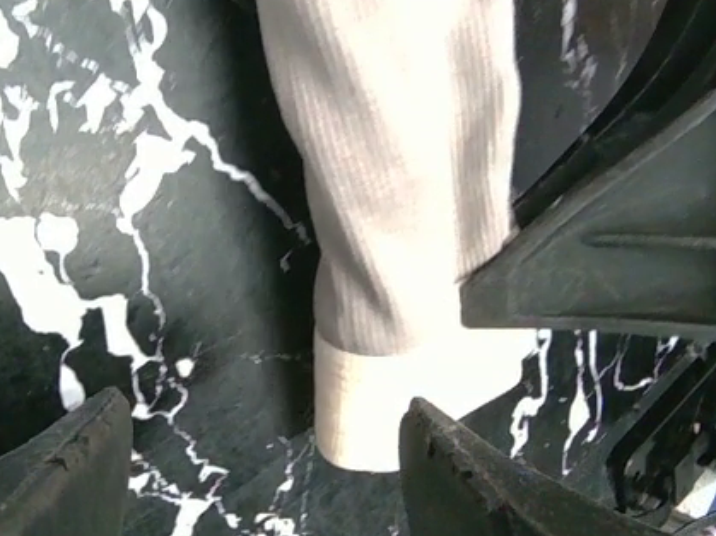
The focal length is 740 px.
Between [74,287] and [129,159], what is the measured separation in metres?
0.03

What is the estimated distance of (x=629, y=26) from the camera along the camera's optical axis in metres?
0.27

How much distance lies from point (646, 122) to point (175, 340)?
126 millimetres

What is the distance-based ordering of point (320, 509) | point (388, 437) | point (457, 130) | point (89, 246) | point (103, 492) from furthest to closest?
point (320, 509)
point (388, 437)
point (457, 130)
point (89, 246)
point (103, 492)

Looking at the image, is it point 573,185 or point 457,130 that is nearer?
point 457,130

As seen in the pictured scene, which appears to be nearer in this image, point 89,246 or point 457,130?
point 89,246

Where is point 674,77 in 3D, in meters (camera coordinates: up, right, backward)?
(0.047, 0.079, -0.199)

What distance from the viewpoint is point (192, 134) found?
153mm

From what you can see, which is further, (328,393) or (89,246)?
(328,393)

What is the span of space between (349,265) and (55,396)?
6.9 centimetres

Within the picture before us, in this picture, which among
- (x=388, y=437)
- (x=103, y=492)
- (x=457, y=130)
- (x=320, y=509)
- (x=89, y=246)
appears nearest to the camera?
(x=103, y=492)

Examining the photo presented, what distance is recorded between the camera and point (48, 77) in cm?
12.9

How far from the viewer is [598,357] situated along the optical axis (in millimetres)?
310

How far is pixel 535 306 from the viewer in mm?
195

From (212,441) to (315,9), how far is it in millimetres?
99

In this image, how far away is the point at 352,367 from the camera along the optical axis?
176 millimetres

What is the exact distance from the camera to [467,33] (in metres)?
0.16

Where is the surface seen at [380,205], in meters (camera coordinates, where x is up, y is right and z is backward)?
(0.013, 0.004, -0.158)

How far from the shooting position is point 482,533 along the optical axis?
0.09 m

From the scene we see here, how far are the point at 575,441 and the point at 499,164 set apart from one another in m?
0.18

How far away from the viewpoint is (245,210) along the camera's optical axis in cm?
16.7

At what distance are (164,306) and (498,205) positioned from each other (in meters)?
0.08

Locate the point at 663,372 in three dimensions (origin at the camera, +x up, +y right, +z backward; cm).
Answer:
(-5.0, 14.3, -36.3)
